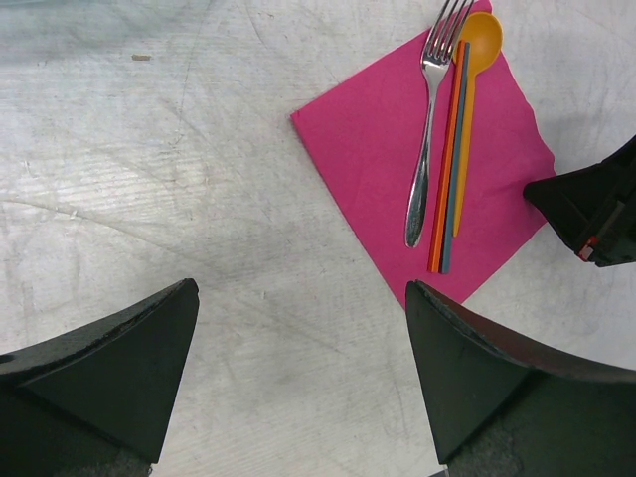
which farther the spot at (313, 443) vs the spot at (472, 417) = the spot at (313, 443)
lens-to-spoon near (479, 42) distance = 315 mm
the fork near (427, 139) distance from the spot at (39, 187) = 268 mm
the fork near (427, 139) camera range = 309 mm
